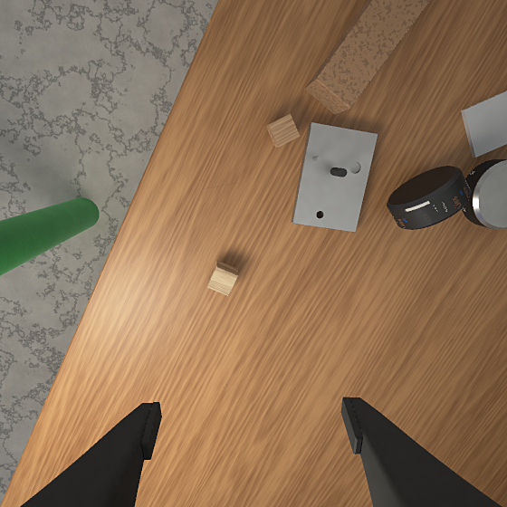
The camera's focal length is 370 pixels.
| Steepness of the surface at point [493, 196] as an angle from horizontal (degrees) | 0 degrees |
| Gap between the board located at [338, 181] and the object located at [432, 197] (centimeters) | 2.8 centimetres |
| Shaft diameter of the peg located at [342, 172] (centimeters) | 1.0 centimetres |
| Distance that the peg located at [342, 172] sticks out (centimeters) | 3.3 centimetres |
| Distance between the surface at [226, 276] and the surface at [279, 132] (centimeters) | 17.8 centimetres |
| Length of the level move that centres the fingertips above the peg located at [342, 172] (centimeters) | 13.9 centimetres |
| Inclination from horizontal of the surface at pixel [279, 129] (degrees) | 0 degrees |
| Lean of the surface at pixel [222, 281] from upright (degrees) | 90 degrees |
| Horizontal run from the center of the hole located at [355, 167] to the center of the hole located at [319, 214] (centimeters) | 6.9 centimetres |
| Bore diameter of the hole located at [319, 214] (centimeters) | 0.9 centimetres |
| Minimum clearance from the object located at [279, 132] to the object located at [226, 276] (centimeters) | 15.6 centimetres |
